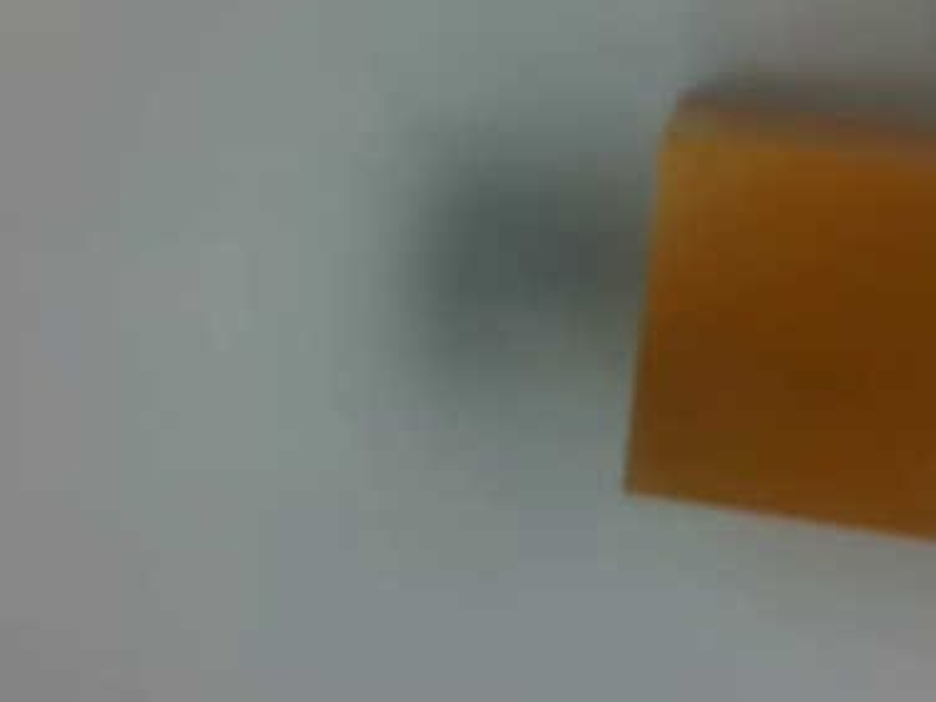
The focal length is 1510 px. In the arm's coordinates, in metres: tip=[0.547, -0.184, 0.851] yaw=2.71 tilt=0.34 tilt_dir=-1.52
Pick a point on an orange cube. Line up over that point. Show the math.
Orange cube: at (827, 327)
Spot straight below the gripper: (614, 453)
Error right in the image ≈ 0.023 m
Error up in the image ≈ 0.021 m
Image right, in the arm's axes = (cos(yaw), sin(yaw)) = (cos(2.71), sin(2.71)) = (-0.908, 0.418)
Image up, in the arm's axes = (-sin(yaw), cos(yaw)) = (-0.418, -0.908)
Move = error right × image right + error up × image up = 0.023 × (-0.908, 0.418) + 0.021 × (-0.418, -0.908) = (-0.030, -0.009) m
New position = tip + move = (0.547, -0.184) + (-0.030, -0.009) = (0.517, -0.193) m
Distance to move = √((-0.030)² + (-0.009)²) = 0.031 m
Lined up to begin with (within 0.02 m)? 0.031 ≥ 0.02, so no
